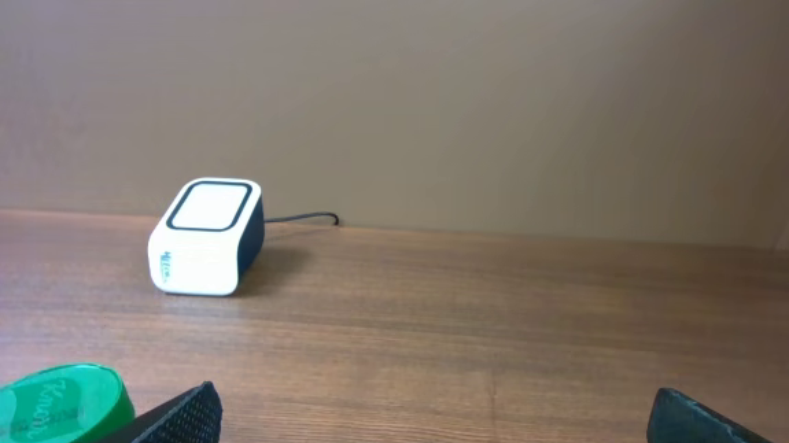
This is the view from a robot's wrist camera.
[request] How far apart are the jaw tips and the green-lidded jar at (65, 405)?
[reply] 22.0 cm
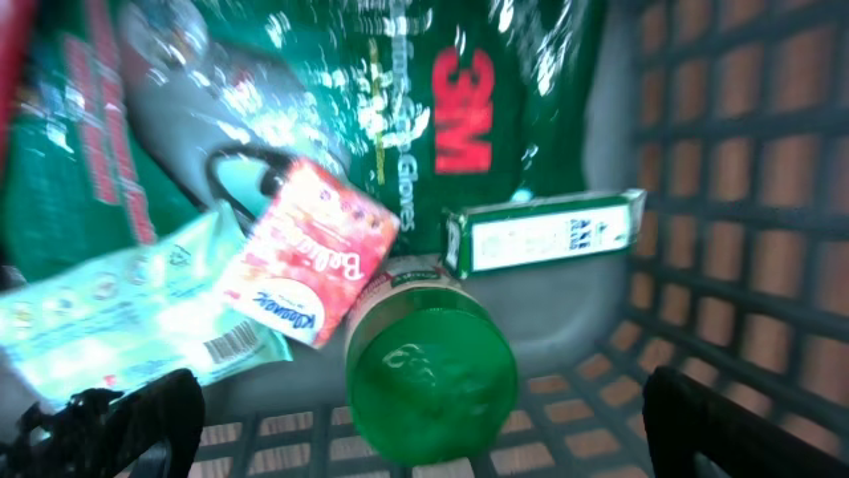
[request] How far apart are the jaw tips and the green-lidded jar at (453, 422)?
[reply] 5.4 cm
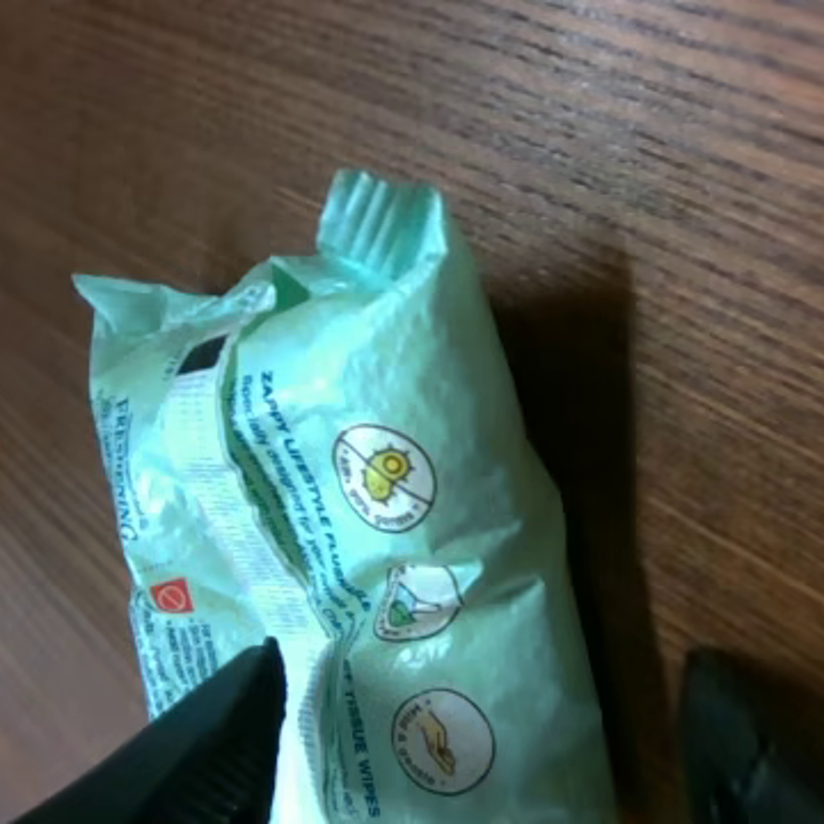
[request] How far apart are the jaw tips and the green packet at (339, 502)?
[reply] 3.3 cm
